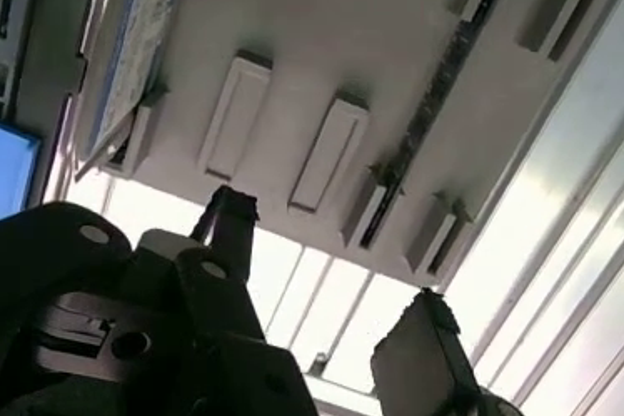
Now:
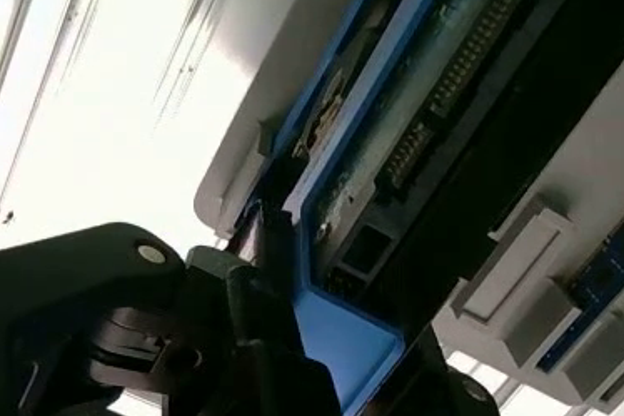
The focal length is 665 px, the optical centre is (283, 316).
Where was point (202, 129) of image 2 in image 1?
hidden
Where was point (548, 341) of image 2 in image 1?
[364, 220]
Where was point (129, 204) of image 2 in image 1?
hidden
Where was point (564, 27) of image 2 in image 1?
out of view
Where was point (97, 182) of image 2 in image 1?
out of view
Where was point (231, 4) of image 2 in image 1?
out of view
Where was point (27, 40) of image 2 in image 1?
out of view
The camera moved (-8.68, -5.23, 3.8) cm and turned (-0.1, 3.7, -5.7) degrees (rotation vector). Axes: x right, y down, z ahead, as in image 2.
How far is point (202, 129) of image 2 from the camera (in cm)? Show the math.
Same point in image 1: hidden, so can't triangulate
Depth by eye ≈ 25.9 cm
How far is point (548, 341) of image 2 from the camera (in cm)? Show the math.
Same point in image 1: (364, 220)
Lens distortion: small
Corrected for the turn = (364, 220) rotated by (0.1, -3.7, 5.7) degrees = (330, 226)
Disparity in x = 330 - 548 = -218 px
Pixels from centre = 330 - 283 = 47 px
Depth = (focal length * move right - pixels from centre * move ahead) / disparity = (665 * (-8.68) - 47 * 3.8) / (-218) = (-5772.2 - 178.6) / (-218) = -5950.8 / (-218) = 27.3 cm
